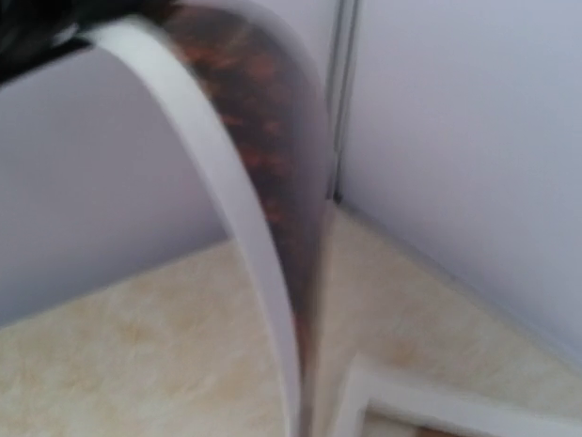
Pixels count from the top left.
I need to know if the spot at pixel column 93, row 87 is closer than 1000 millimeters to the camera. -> Yes
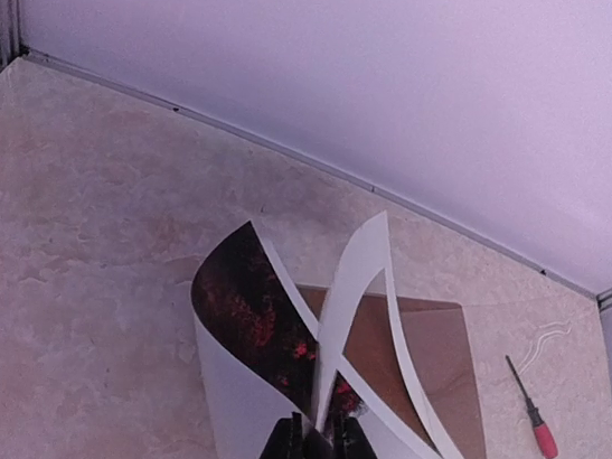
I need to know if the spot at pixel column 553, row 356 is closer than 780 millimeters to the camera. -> Yes
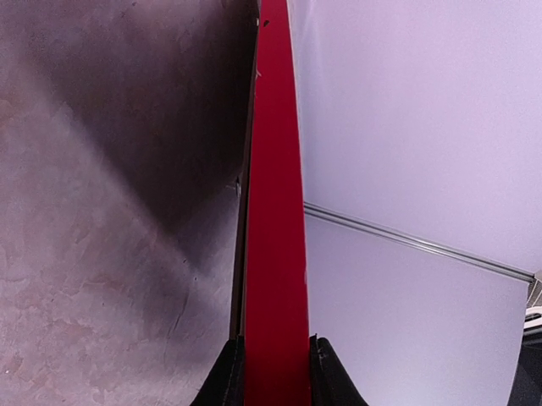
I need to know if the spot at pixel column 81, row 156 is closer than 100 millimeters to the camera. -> No
